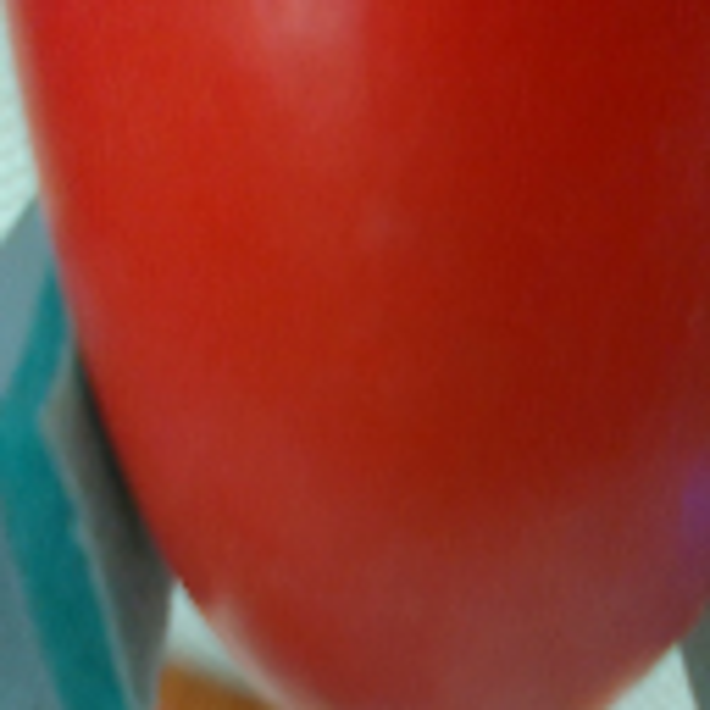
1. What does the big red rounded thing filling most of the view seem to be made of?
Possibly smooth plastic or rubber
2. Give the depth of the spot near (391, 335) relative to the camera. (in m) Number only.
0.041
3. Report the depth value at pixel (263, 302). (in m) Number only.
0.042
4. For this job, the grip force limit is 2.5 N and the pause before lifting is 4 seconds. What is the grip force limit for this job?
The grip force limit is 2.5 N.
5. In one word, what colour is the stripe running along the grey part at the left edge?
Teal
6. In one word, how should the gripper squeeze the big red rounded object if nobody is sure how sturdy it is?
Gently
